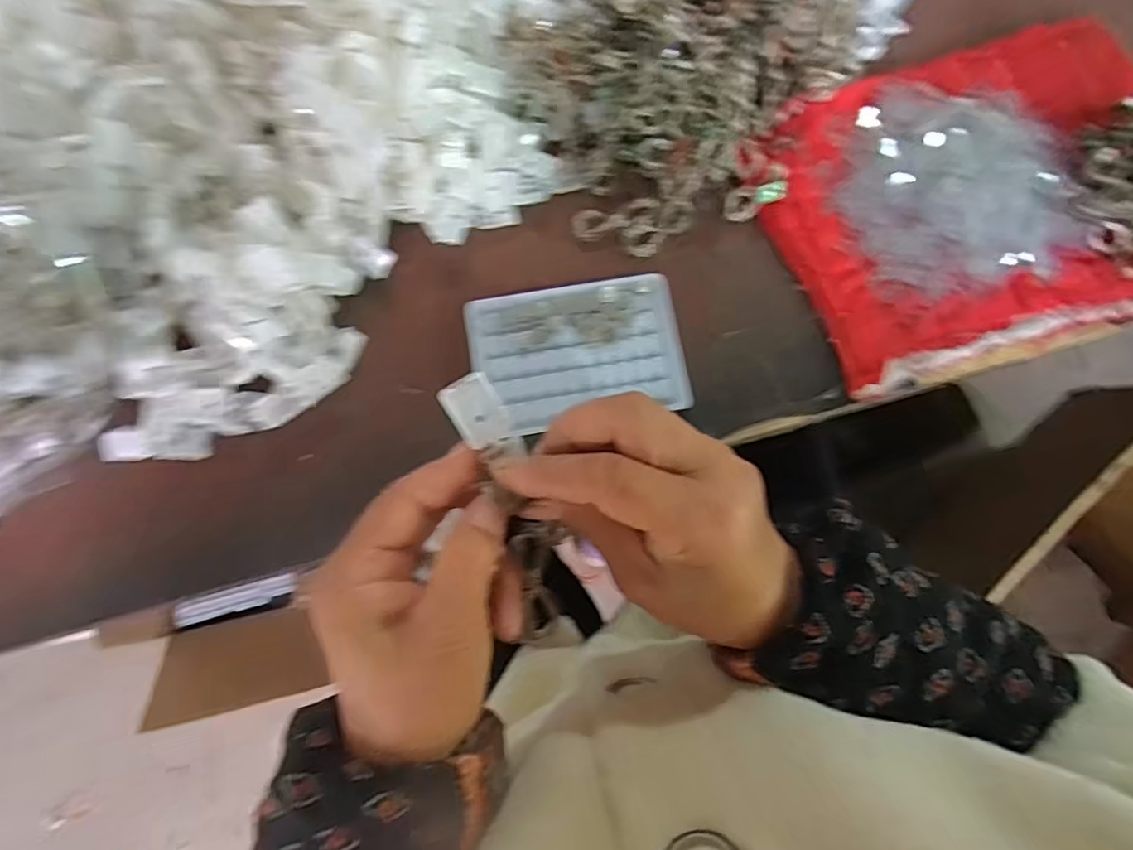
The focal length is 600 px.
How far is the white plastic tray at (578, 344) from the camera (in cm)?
38.9
